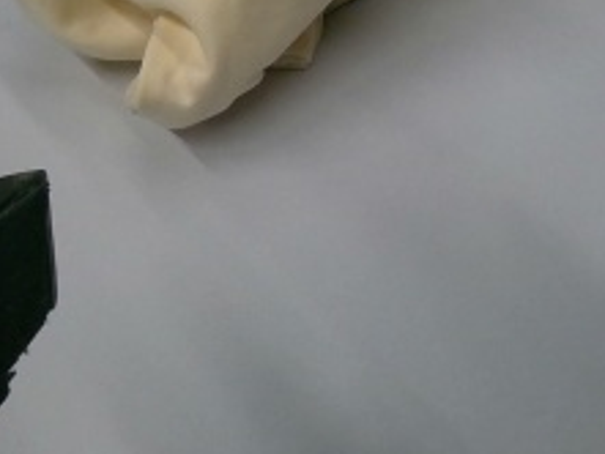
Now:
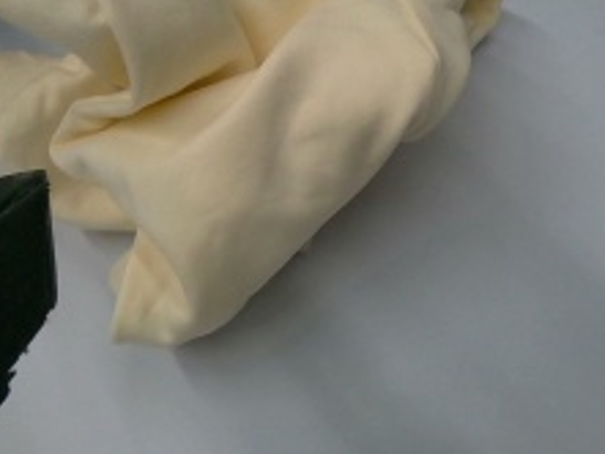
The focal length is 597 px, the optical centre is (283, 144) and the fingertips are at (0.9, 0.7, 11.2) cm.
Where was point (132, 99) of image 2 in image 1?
out of view
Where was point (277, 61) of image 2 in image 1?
out of view
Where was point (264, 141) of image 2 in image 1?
out of view
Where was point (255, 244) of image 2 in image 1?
[268, 8]
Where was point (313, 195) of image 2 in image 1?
out of view
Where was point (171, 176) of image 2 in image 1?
out of view
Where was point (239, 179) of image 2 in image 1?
out of view
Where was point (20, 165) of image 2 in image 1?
out of view
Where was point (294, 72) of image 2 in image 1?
out of view
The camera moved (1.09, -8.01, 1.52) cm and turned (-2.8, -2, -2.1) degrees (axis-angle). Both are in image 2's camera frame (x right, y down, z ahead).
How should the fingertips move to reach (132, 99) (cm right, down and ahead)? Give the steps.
Same point in image 1: out of view, so can't triangulate
Depth by eye ≈ 17.0 cm
Right of the camera = (x − centre x) × depth ÷ focal length = (132 − 283) × 17.0 ÷ 597 = -4.3 cm
Down from the camera = (y − centre y) × depth ÷ focal length = (99 − 144) × 17.0 ÷ 597 = -1.3 cm
From the fingertips = (right, down, depth) − fingertips = (-4.3, -1.3, 17.0) − (0.9, 0.7, 11.2) = (-5.2, -2.0, 5.8) cm
Between the fingers? no
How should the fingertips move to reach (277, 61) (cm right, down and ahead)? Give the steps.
Same point in image 1: out of view, so can't triangulate
Depth by eye ≈ 17.0 cm
Right of the camera = (x − centre x) × depth ÷ focal length = (277 − 283) × 17.0 ÷ 597 = -0.2 cm
Down from the camera = (y − centre y) × depth ÷ focal length = (61 − 144) × 17.0 ÷ 597 = -2.4 cm
From the fingertips = (right, down, depth) − fingertips = (-0.2, -2.4, 17.0) − (0.9, 0.7, 11.2) = (-1.1, -3.1, 5.8) cm
Between the fingers? no
